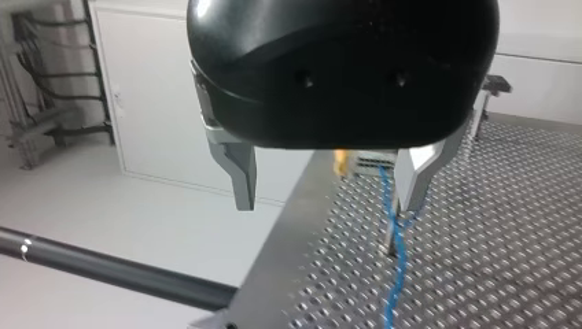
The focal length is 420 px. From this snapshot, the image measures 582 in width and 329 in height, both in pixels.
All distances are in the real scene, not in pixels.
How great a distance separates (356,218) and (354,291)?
0.122 meters

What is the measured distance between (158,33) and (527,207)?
1.335 meters

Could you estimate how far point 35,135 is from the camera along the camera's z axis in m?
1.830

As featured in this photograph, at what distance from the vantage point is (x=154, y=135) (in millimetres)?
1706

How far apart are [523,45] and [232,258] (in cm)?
112.0

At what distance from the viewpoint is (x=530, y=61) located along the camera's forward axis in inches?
47.53

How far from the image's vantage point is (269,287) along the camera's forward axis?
40.0cm

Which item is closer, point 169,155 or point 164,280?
point 164,280

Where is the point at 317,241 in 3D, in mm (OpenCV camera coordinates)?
(25, 72, 464)

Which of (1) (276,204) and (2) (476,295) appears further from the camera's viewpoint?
(1) (276,204)

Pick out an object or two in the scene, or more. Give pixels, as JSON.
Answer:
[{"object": "cable", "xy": [400, 273]}]

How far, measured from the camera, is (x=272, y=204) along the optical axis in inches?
67.47

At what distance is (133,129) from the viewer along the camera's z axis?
1725 millimetres

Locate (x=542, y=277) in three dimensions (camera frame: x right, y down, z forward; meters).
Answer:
(0.257, 0.104, 0.435)

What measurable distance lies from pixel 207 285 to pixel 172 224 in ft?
3.935

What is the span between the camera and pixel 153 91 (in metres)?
1.609

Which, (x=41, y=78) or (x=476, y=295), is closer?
(x=476, y=295)

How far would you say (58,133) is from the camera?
1986mm
